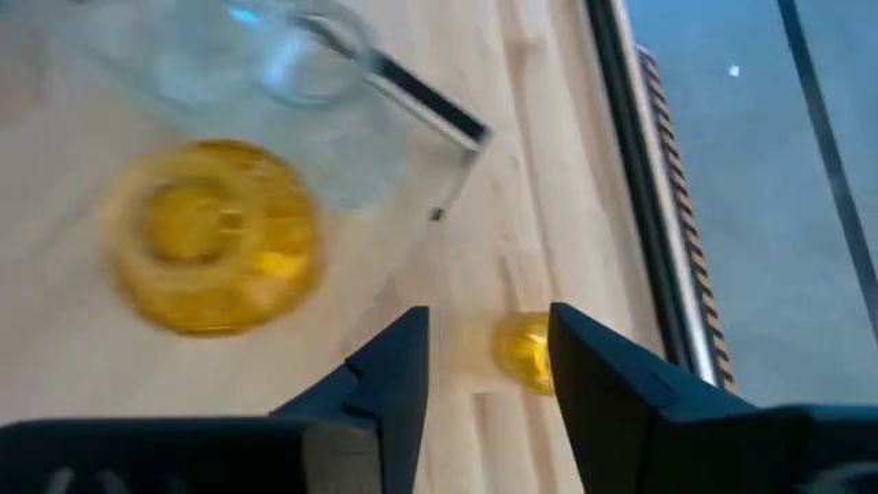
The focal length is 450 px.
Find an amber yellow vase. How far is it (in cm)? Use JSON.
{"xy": [214, 225], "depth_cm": 13.8}
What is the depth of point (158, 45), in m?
0.171
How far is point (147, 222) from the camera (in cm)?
13.5
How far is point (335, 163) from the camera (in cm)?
24.6
